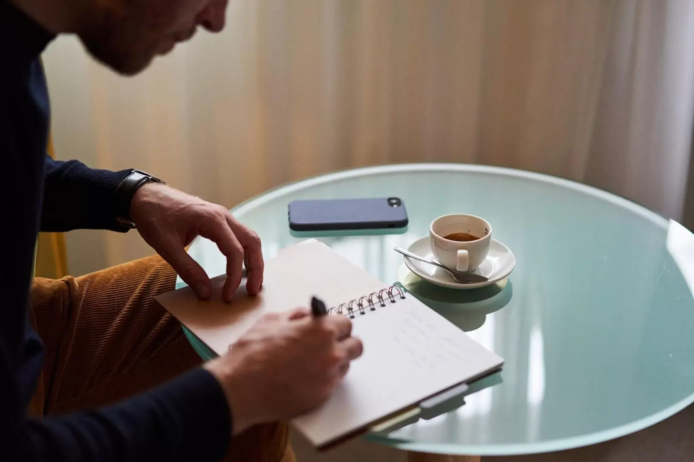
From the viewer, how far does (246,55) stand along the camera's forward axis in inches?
62.2

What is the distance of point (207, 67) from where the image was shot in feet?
5.20

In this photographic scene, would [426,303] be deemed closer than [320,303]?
No

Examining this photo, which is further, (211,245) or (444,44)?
(444,44)

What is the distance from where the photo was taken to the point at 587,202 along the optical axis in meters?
1.21

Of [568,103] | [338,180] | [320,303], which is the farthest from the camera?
[568,103]

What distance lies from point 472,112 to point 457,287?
0.77 m

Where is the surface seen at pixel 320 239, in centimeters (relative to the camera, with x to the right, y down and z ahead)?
(-4, 1, 110)

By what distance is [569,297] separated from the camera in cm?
95

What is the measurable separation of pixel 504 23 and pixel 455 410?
1.01 meters

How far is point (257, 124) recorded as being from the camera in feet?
5.43

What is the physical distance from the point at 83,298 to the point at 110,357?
0.10 m

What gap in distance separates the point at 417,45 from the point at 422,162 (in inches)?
10.0

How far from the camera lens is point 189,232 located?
0.98 meters

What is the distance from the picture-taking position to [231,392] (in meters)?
0.68

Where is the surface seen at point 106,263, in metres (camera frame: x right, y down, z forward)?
(-0.61, 0.08, 1.83)

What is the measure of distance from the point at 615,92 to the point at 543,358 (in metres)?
0.86

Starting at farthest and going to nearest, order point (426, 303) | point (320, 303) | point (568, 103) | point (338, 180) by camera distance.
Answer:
point (568, 103)
point (338, 180)
point (426, 303)
point (320, 303)

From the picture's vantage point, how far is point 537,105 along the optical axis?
1.56 m

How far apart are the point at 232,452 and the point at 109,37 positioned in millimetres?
504

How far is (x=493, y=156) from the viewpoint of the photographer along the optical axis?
5.42 ft

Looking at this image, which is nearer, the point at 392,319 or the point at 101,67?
the point at 392,319

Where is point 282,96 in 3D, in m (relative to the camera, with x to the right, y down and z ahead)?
(-0.15, -0.30, 1.62)
